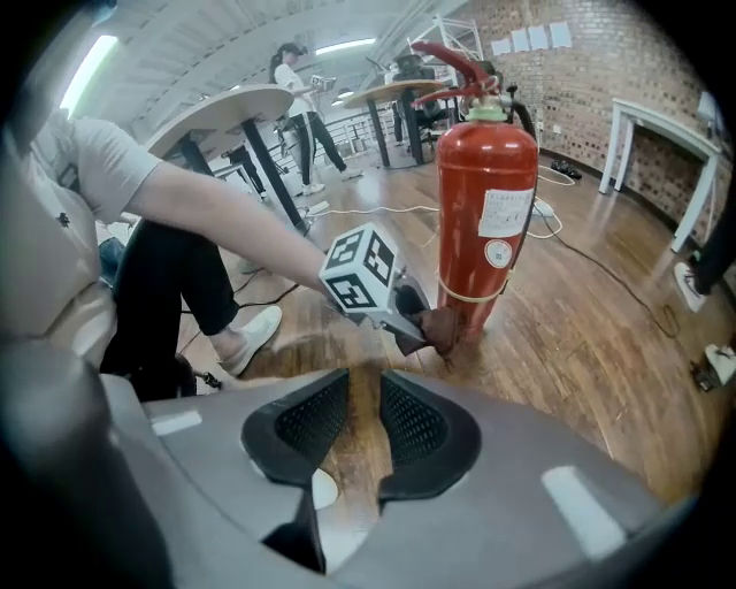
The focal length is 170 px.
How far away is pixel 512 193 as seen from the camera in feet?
0.44

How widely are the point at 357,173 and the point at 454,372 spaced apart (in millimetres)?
1838

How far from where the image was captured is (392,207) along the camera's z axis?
32.49 inches

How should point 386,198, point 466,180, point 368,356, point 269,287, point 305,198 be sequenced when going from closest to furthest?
point 466,180 → point 368,356 → point 269,287 → point 386,198 → point 305,198

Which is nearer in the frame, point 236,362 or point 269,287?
point 236,362

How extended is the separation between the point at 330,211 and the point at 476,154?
1.01 metres

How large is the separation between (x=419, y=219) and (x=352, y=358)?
24.37 inches

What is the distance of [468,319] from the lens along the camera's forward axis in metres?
0.29

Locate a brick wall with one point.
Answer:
[575,58]

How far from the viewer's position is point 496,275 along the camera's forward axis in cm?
21.4

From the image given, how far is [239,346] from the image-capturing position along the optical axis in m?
0.40

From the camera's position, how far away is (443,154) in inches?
5.86

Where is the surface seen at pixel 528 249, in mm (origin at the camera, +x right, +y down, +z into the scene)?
(552, -149, 467)

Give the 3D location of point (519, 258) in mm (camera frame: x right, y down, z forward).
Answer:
(488, -109, 455)

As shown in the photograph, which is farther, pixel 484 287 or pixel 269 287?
pixel 269 287

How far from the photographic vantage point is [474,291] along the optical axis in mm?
242

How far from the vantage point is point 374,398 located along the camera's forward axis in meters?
0.32

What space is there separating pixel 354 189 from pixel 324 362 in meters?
1.24
